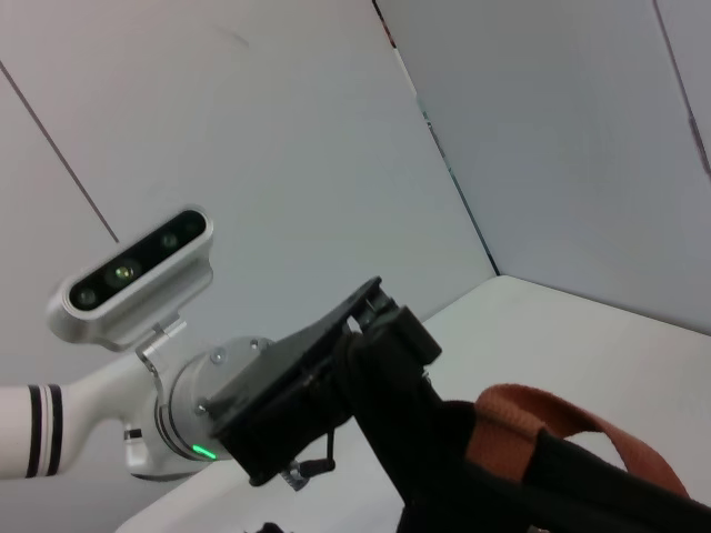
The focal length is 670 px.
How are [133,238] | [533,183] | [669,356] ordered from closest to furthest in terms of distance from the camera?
1. [133,238]
2. [669,356]
3. [533,183]

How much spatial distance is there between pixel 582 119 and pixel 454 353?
30.5cm

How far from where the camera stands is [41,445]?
40.0 cm

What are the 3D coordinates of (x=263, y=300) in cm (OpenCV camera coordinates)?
(-13.0, 4.2, 88.1)

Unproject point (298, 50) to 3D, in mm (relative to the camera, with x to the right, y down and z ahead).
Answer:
(-80, -270, 838)

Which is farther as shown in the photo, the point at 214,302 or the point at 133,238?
the point at 214,302

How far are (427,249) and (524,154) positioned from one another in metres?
0.238

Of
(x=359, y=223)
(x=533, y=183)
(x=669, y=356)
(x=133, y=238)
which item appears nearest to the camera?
(x=133, y=238)

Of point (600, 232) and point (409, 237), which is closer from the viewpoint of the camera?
point (600, 232)

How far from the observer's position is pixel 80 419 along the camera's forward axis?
40.9 centimetres

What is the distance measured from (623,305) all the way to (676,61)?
0.291m

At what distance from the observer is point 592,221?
697 millimetres

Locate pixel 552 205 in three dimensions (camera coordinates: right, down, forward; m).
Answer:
(0.211, -0.069, 0.750)

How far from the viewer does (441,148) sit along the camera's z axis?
3.000 feet

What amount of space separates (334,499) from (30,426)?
1.099 feet

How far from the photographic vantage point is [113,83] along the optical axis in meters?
0.773

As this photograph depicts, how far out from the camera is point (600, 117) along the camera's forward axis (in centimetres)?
61.4

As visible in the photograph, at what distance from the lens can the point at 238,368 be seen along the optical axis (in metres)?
0.322

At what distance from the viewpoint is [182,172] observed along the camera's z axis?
32.15 inches

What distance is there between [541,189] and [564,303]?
13.7cm

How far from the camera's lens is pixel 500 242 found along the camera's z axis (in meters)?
0.897

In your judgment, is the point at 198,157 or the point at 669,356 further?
the point at 198,157

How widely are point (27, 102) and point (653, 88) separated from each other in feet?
2.088
